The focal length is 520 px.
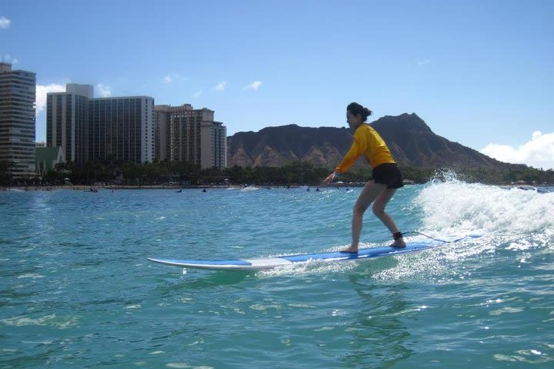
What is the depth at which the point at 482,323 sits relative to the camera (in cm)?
452

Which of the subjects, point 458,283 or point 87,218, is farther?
point 87,218

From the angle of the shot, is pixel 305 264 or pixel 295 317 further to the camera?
pixel 305 264

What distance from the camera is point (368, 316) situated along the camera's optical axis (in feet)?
16.3

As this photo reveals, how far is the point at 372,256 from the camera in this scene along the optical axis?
7.68 m

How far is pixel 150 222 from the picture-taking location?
66.0 feet

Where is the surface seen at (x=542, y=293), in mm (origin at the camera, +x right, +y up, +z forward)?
(2673, -1095, 5238)

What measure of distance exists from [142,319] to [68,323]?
2.33 feet

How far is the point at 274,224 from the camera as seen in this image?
51.9ft

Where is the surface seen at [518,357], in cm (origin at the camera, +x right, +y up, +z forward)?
(173, -125, 374)

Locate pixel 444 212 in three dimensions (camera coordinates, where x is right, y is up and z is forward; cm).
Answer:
(395, -66, 1229)

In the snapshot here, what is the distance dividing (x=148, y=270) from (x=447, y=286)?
452cm

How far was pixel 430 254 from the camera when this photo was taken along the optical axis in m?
7.91

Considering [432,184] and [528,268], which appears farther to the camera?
[432,184]

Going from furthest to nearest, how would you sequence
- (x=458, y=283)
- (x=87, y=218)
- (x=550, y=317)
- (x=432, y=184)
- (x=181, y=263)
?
(x=87, y=218)
(x=432, y=184)
(x=181, y=263)
(x=458, y=283)
(x=550, y=317)

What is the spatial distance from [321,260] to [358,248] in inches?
41.9

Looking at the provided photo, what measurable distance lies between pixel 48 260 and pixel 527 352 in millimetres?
8333

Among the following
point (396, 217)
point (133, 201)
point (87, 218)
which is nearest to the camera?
point (396, 217)

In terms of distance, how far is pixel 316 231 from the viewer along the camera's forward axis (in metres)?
13.2

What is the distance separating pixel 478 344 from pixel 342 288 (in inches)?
88.4

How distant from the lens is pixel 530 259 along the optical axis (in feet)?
22.6

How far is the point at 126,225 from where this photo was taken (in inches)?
738

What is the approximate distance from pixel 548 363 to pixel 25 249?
10661 millimetres
